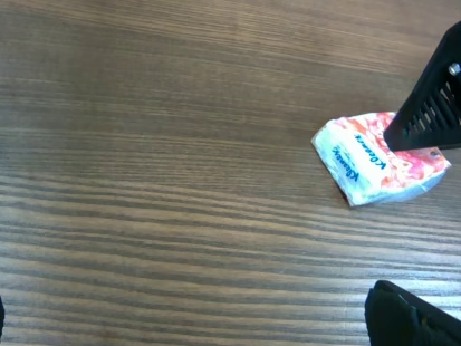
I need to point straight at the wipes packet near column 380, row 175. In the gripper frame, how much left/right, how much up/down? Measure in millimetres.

117 millimetres to the right, 26 millimetres down

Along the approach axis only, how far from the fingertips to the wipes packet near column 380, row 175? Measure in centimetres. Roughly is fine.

13 centimetres

